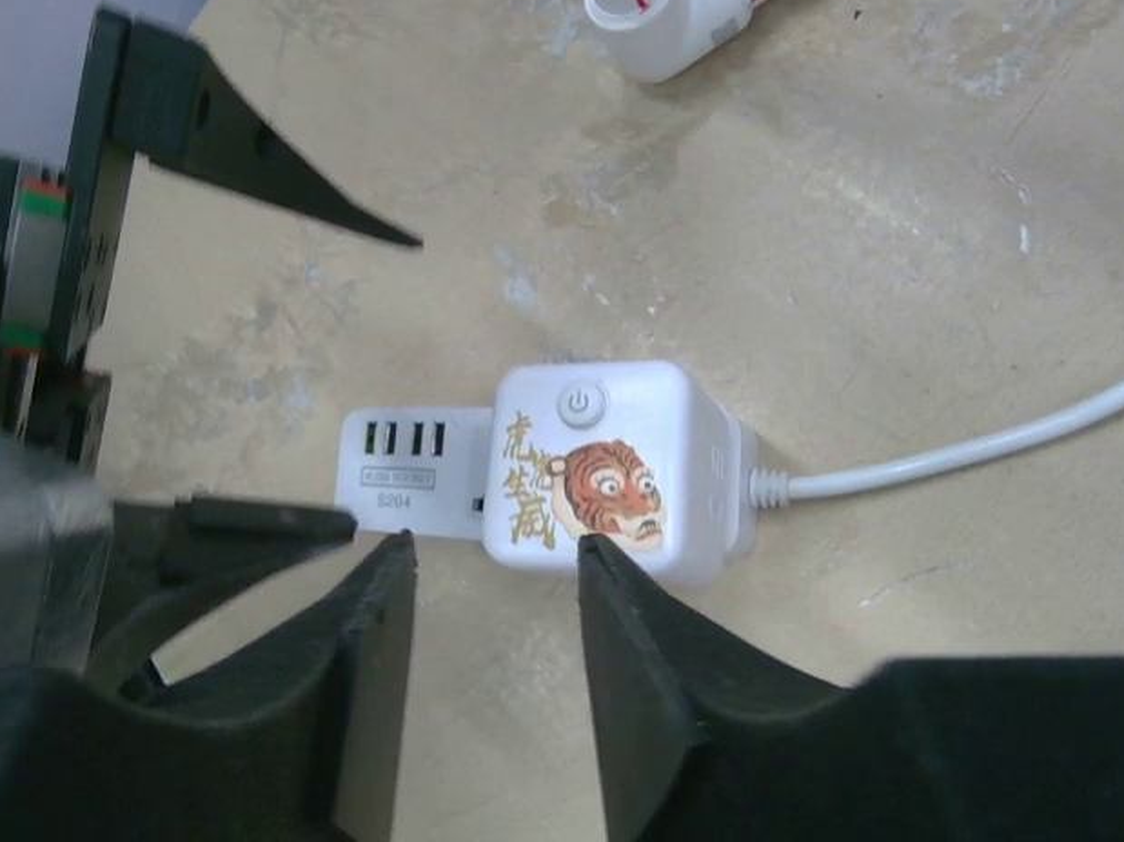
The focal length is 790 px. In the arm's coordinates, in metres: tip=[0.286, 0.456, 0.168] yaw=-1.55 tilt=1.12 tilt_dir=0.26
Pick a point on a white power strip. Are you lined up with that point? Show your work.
White power strip: pixel (411, 479)
Where the gripper would land if lowered straight down: (689, 587)
Offset right in the picture: about -0.096 m
Offset up in the picture: about 0.041 m
Picture right, in the arm's axes = (cos(yaw), sin(yaw)) = (cos(-1.55), sin(-1.55)) = (0.021, -1.000)
Picture up, in the arm's axes = (-sin(yaw), cos(yaw)) = (1.000, 0.021)
Move = offset right * picture right + offset up * picture up = -0.096 * (0.021, -1.000) + 0.041 * (1.000, 0.021) = (0.039, 0.097) m
New position = tip + move = (0.286, 0.456) + (0.039, 0.097) = (0.325, 0.553) m
Distance to move = sqrt(0.039^2 + 0.097^2) = 0.105 m
Lined up (within 0.02 m)? 0.105 >= 0.02, so no
